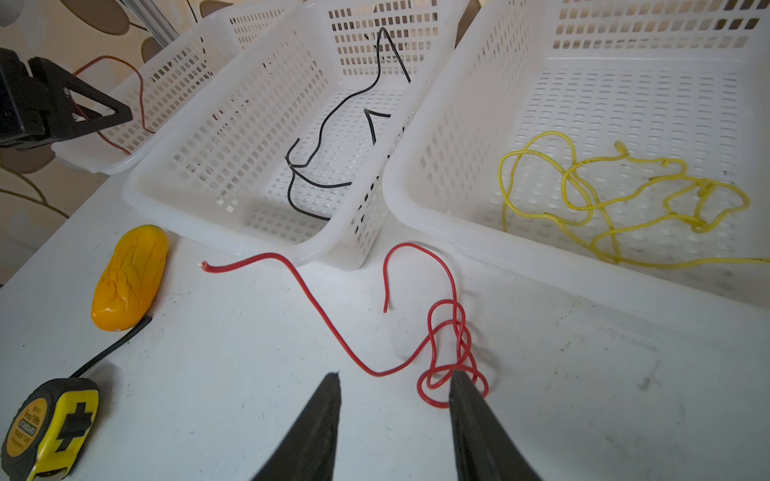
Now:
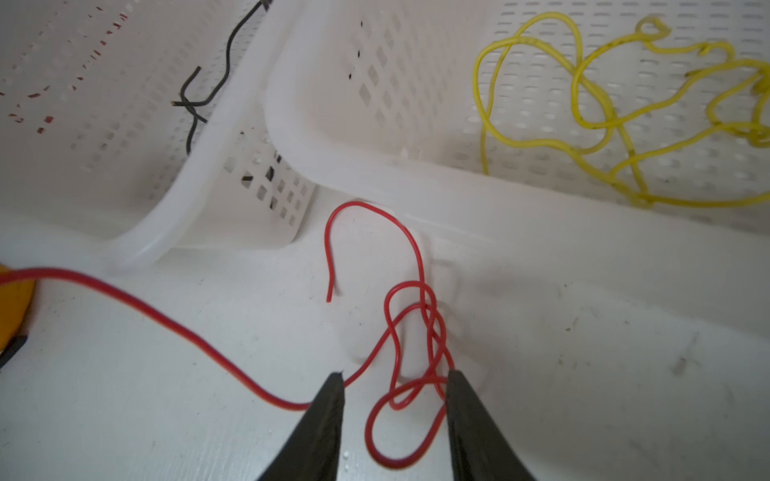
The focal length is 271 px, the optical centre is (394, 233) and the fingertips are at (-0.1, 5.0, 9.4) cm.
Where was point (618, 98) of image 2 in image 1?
[604, 189]
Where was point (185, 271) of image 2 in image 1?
[276, 281]
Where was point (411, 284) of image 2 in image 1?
[449, 301]
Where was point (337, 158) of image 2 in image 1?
[422, 215]
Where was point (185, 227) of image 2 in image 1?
[331, 246]
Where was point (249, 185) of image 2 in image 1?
[354, 224]
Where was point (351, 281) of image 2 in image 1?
[401, 300]
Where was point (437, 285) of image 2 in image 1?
[466, 308]
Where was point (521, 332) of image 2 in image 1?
[527, 349]
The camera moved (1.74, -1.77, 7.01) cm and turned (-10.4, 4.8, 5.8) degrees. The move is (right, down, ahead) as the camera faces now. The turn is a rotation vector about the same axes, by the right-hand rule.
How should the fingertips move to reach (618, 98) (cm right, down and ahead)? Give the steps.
Same point in image 1: (604, 189)
Lens distortion: small
Corrected for the turn = (604, 189) rotated by (10.4, -4.8, -5.8) degrees = (572, 120)
Disparity in x = 572 − 618 = -46 px
Pixels from centre = 572 − 394 = 178 px
Depth = (focal length × move right − pixels from centre × move ahead) ÷ disparity = (271 × 1.74 − 178 × 7.01) ÷ (-46) = (471.54 − 1247.78) ÷ (-46) = -776.24 ÷ (-46) = 16.9 cm
Right of the camera ≈ 14.0 cm
Down from the camera ≈ -7.9 cm
From the fingertips = (right, down, depth) − fingertips = (14.0, -7.9, 16.9) − (-0.1, 5.0, 9.4) = (14.1, -12.9, 7.5) cm
If I closed now, would that point be between the fingertips? no
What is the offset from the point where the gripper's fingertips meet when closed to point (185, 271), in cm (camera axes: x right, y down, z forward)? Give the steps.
Same point in image 1: (276, 281)
Lens distortion: small
Corrected for the turn = (276, 281) rotated by (10.4, -4.8, -5.8) degrees = (254, 245)
Disparity in x = 254 − 185 = 69 px
Pixels from centre = 254 − 394 = -140 px
Depth = (focal length × move right − pixels from centre × move ahead) ÷ disparity = (271 × 1.74 − (-140) × 7.01) ÷ 69 = (471.54 − (-981.4)) ÷ 69 = 1452.94 ÷ 69 = 21.1 cm
Right of the camera ≈ -16.4 cm
Down from the camera ≈ 2.8 cm
From the fingertips = (right, down, depth) − fingertips = (-16.4, 2.8, 21.1) − (-0.1, 5.0, 9.4) = (-16.3, -2.2, 11.7) cm
If I closed now, would that point be between the fingertips? no
